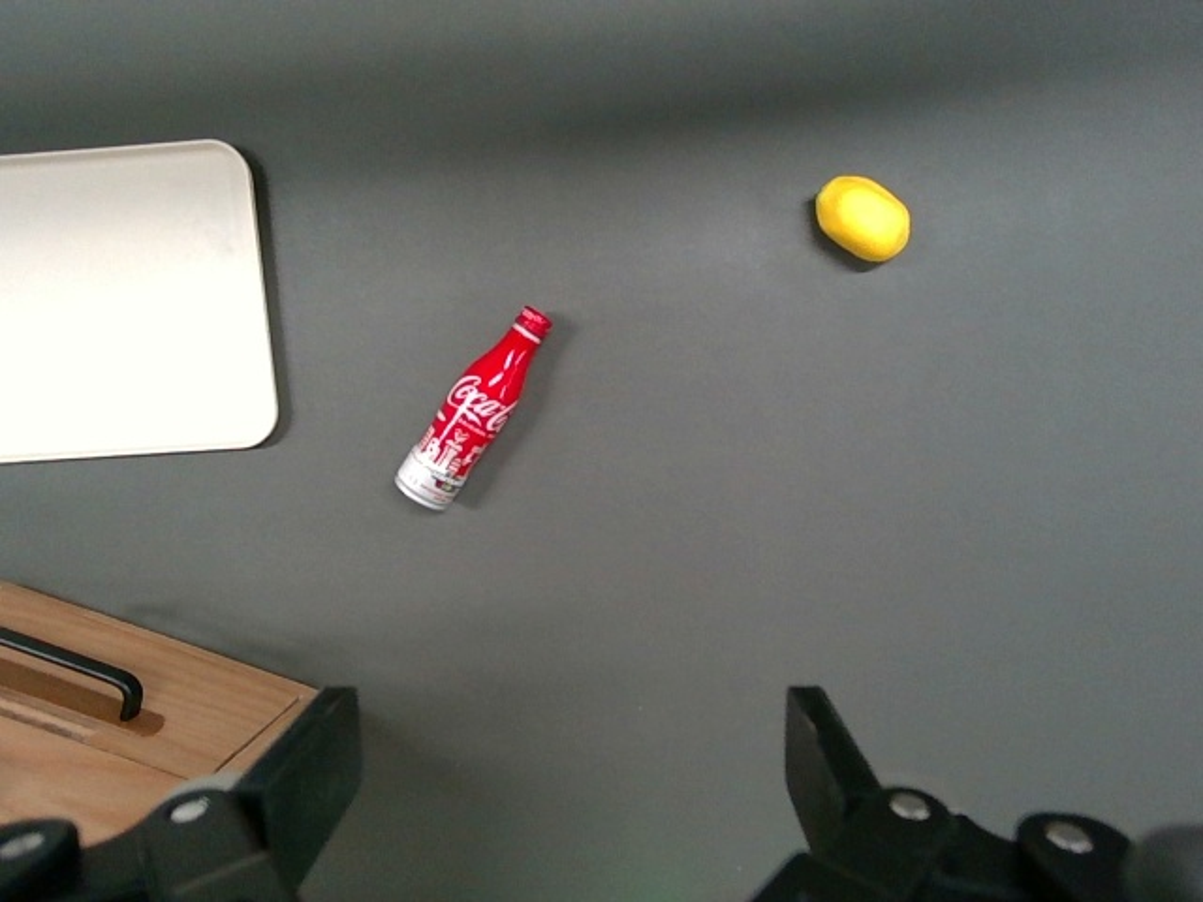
longest side of the yellow lemon: 83 millimetres.
est. distance the yellow lemon seen at (863, 218) to the grey table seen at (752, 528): 278 millimetres.
distance from camera to the red bottle: 597 millimetres.
